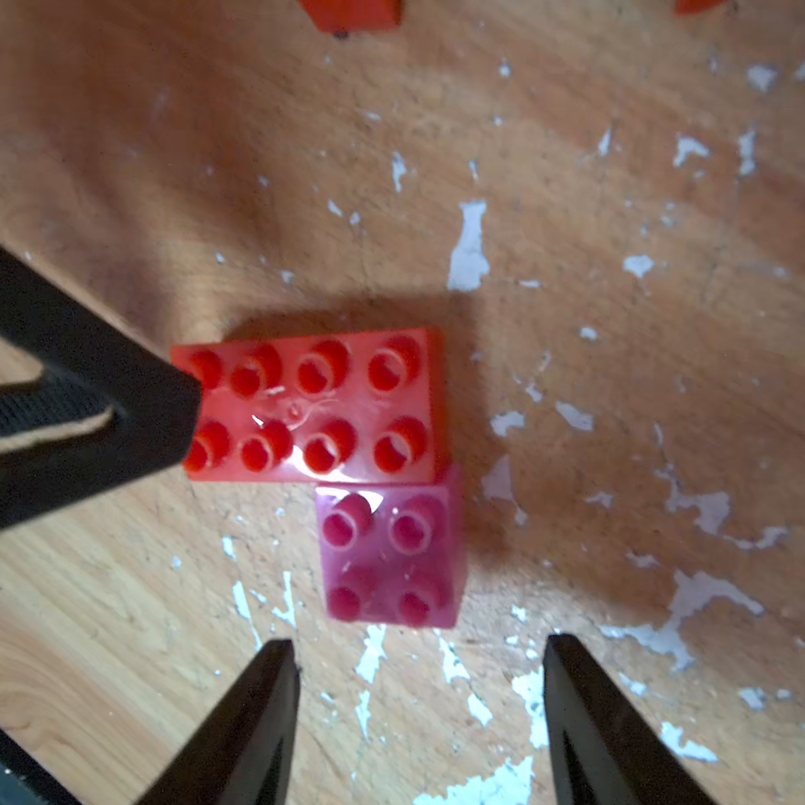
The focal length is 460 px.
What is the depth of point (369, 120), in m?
0.112
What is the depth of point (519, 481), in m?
0.116
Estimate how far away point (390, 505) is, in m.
0.102
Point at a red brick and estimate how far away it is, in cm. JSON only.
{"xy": [317, 407], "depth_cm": 10.4}
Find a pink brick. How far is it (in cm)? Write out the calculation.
Position in the image: (392, 562)
Edge pixels: (386, 487), (399, 624)
Apparent size = √((399 - 386)² + (624 - 487)²) = 138 px
Real size ≈ 2.9 cm
Distance from the camera = focal length × real size / apparent size = 460 × 2.9 / 138 = 9.7 cm
